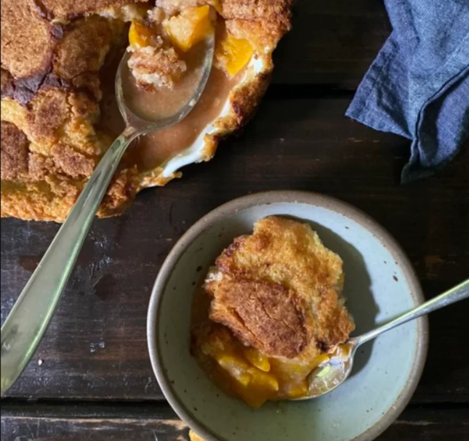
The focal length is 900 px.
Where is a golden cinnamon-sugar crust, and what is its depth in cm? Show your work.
Position in the image: (280, 291)
Endpoints: (232, 243), (335, 347)
Span in the image = √((335 - 232)² + (347 - 243)²) = 146 px
Real span ≈ 7.9 cm
Depth = focal length · real span / span in the image = 900 · 7.9 / 146 = 48.7 cm
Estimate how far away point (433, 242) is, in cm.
52.4
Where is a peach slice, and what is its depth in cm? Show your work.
Position in the image: (189, 27)
Endpoints: (171, 40), (210, 13)
Span in the image = √((210 - 171)² + (40 - 13)²) = 47 px
Real span ≈ 2.6 cm
Depth = focal length · real span / span in the image = 900 · 2.6 / 47 = 49.8 cm
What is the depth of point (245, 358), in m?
0.494
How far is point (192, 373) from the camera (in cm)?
49.6
